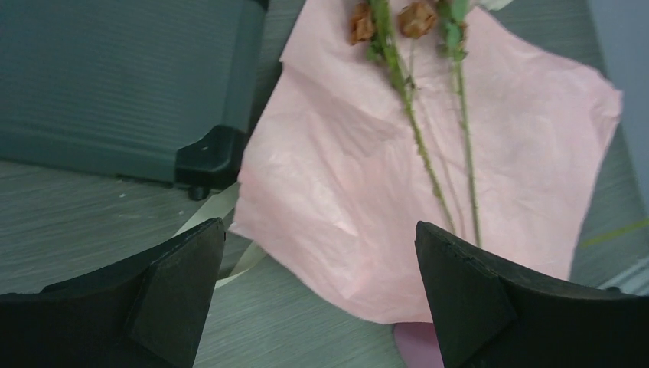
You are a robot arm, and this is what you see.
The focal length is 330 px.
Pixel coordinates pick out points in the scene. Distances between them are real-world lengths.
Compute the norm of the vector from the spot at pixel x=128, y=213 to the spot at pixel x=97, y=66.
Approximately 5.6 inches.
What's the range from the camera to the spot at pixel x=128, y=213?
Approximately 12.6 inches.
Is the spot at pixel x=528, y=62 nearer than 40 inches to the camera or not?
Yes.
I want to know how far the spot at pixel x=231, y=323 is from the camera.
Approximately 13.4 inches.
